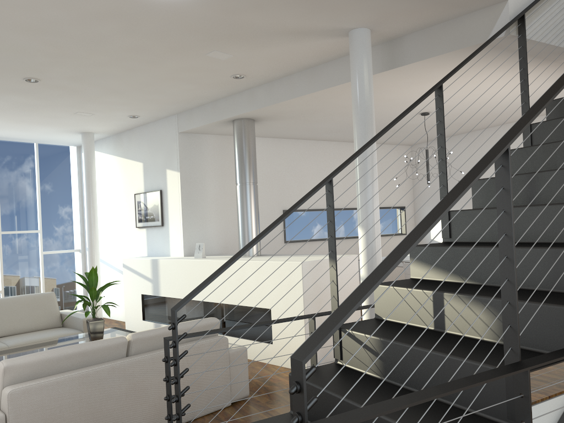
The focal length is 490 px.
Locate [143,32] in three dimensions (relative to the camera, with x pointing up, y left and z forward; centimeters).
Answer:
(122, 89, 312)

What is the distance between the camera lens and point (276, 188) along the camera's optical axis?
5.93 metres

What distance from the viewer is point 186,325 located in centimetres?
295

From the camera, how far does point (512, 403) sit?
4.70ft

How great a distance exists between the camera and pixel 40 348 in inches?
146

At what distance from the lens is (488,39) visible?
9.16ft

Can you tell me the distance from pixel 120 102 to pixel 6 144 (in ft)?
8.47

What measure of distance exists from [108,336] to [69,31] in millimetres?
2346

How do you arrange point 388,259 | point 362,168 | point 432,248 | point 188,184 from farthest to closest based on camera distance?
1. point 188,184
2. point 362,168
3. point 432,248
4. point 388,259

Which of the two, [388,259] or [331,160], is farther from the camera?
[331,160]

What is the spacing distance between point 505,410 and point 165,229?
4.58 metres

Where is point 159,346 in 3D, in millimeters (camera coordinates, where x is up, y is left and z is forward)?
(-713, 713, 2842)

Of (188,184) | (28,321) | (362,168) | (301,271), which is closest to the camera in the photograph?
(362,168)

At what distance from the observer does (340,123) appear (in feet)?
17.2

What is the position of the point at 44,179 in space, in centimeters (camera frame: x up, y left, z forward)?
(62, 324, 668)

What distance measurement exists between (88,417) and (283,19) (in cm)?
251

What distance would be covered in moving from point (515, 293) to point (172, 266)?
395cm

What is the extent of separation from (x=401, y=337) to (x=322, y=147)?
460 centimetres

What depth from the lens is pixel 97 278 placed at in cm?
390

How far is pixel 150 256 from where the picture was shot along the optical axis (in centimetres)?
579

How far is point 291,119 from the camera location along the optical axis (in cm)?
493

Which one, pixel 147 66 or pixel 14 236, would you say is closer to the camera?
pixel 147 66

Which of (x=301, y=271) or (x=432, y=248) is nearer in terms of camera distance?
(x=432, y=248)
